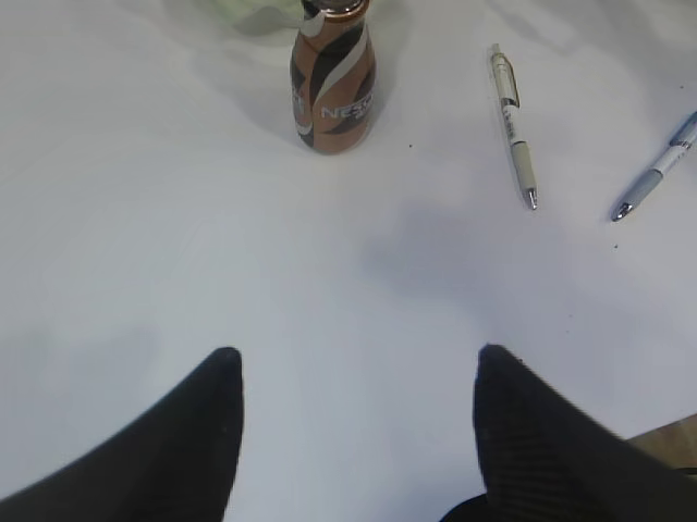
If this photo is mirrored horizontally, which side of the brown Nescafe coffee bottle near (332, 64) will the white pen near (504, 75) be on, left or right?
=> left
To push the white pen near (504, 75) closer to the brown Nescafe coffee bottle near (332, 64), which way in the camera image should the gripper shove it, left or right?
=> left
